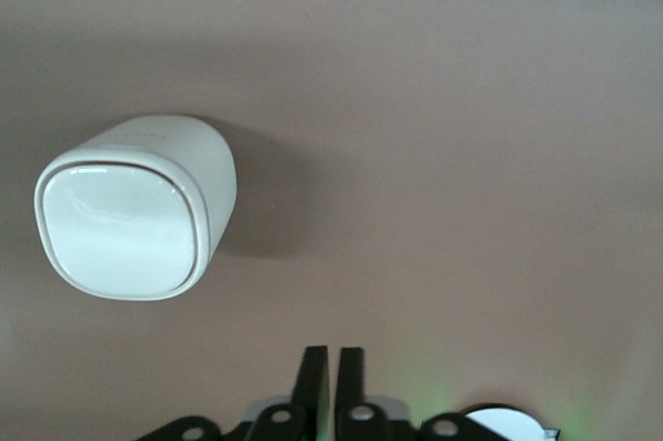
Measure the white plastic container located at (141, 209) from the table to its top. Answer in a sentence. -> I'd say 13.8cm.
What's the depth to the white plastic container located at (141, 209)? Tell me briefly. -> Approximately 37.3cm.
